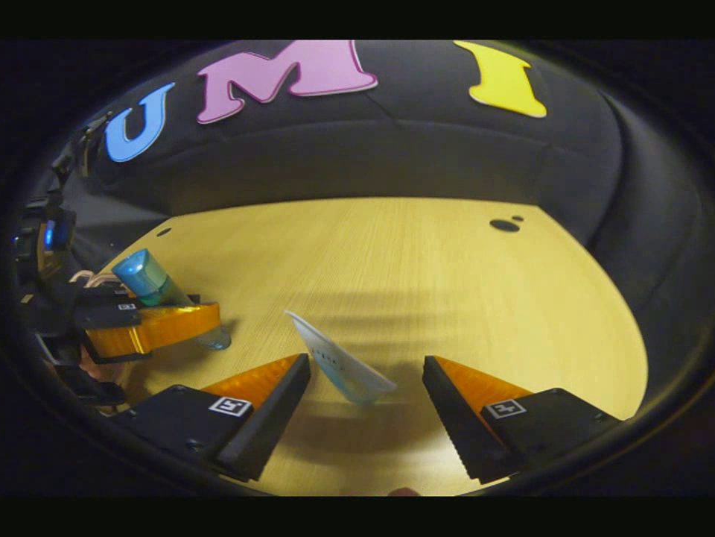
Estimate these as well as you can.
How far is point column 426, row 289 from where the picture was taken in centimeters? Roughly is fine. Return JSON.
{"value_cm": 23}
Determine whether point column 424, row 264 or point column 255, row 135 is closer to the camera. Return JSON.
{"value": "point column 424, row 264"}
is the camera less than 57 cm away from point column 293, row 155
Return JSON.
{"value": true}
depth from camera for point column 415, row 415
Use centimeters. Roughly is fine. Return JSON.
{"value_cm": 12}
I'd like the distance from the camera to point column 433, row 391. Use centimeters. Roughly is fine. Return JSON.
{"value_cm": 11}
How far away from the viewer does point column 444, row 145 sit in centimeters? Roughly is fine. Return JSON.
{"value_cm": 35}
